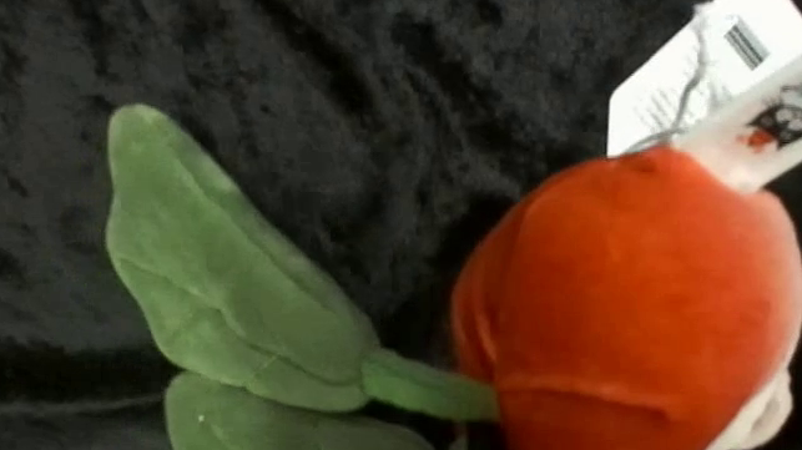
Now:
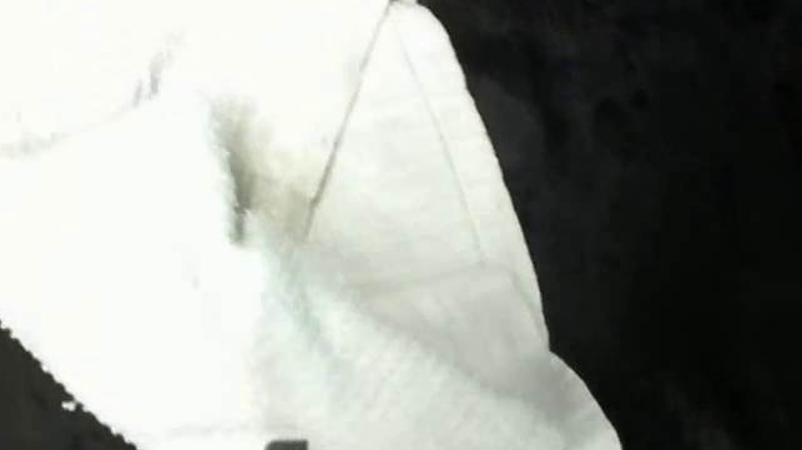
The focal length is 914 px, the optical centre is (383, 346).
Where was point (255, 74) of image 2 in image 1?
out of view
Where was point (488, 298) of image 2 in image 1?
out of view
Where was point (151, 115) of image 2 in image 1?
out of view
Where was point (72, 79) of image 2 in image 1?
out of view
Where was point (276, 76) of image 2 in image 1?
out of view
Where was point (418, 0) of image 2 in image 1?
out of view
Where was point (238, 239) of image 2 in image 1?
out of view
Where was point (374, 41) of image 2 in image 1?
out of view
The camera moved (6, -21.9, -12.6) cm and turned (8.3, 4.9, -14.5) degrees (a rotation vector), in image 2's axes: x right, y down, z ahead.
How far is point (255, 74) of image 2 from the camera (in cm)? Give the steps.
Match in image 1: out of view, so can't triangulate
Estimated depth ≈ 28.5 cm
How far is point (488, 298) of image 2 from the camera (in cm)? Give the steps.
Match in image 1: out of view, so can't triangulate
Estimated depth ≈ 29.0 cm
